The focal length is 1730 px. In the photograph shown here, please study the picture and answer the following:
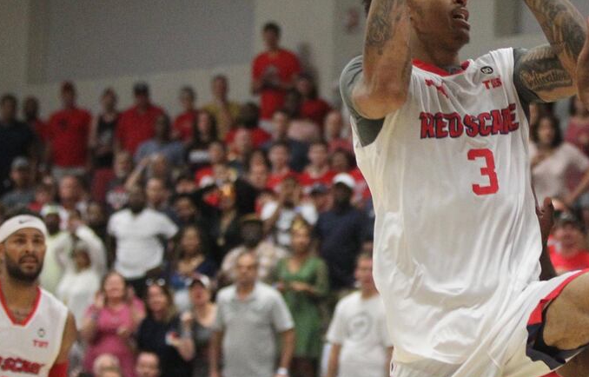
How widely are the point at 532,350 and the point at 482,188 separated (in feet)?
1.88

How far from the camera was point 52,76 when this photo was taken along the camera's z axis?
84.4ft

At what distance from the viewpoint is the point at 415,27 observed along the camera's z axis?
5.87 metres

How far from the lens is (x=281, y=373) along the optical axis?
1444 cm

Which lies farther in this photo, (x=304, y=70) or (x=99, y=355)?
(x=304, y=70)

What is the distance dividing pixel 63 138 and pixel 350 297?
9.28 m

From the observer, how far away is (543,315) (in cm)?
540

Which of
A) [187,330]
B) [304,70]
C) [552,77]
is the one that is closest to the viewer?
[552,77]

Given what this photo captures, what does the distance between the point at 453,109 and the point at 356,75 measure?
1.12 ft

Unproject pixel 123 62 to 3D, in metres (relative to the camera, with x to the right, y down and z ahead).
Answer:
(-2.41, -1.79, 24.96)

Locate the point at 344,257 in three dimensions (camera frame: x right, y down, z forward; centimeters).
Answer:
(45, 62, 1557)

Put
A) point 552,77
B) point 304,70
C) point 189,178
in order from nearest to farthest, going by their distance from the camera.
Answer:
1. point 552,77
2. point 189,178
3. point 304,70

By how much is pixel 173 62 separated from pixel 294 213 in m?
8.24

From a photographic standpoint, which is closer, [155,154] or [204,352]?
[204,352]

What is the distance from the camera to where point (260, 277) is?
15690 millimetres

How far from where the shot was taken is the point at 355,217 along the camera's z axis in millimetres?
15659

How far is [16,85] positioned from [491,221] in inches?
811

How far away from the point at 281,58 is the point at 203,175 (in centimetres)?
302

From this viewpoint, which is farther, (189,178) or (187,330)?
(189,178)

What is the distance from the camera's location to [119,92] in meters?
24.3

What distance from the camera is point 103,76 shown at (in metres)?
24.9

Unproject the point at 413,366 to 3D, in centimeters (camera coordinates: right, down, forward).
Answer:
(39, 58, 562)

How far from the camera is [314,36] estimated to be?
2181 cm
